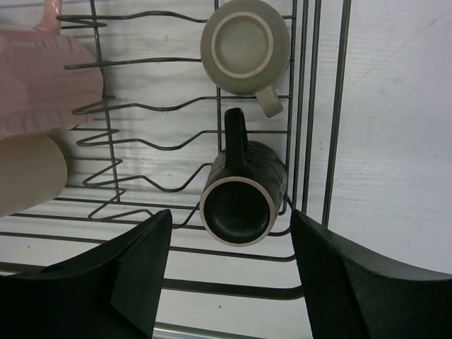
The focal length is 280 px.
How far does the pink cup @ column 41, row 92 lie from the point of view of this shot?
=> roughly 19.2 centimeters
Could you say whether the dark brown-black cup @ column 242, row 197 or the pale beige cup @ column 245, row 39 is closer to the end effector tips?
=> the dark brown-black cup
Side of the pink cup @ column 41, row 92 with respect to the end effector: left or right?
=> left
